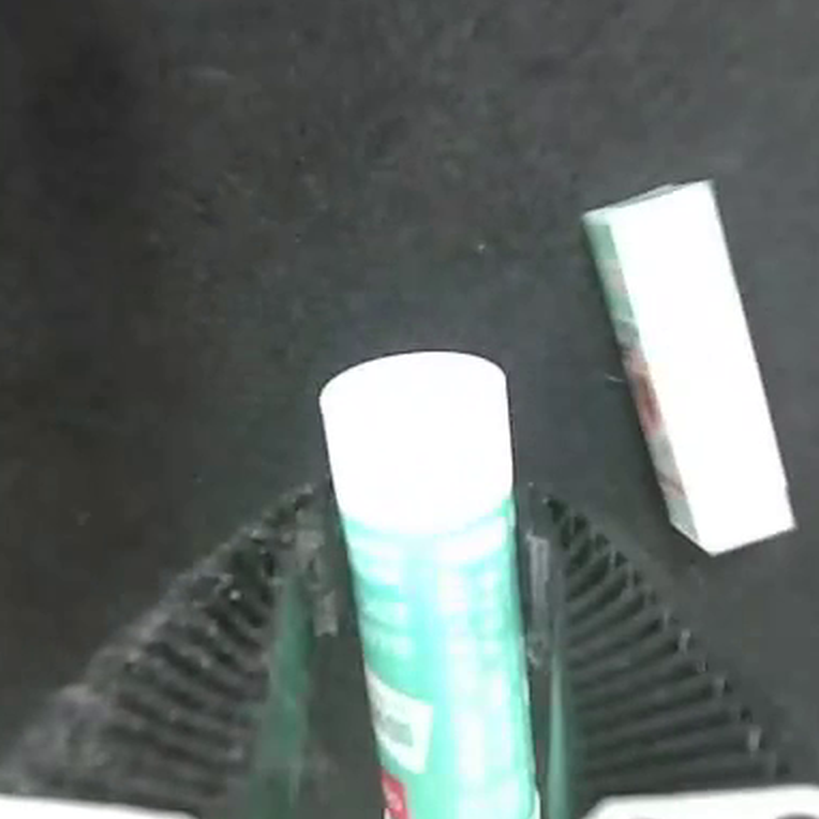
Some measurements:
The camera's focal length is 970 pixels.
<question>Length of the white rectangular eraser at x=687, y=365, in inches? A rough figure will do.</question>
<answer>3 in</answer>
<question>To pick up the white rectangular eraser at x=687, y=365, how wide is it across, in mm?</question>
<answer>24 mm</answer>
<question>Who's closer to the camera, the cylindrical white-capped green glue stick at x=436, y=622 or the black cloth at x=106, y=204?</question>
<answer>the cylindrical white-capped green glue stick</answer>
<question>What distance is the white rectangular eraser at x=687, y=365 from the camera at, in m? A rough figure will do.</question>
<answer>0.18 m</answer>
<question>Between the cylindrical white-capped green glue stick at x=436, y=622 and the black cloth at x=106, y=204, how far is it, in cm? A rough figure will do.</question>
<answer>10 cm</answer>
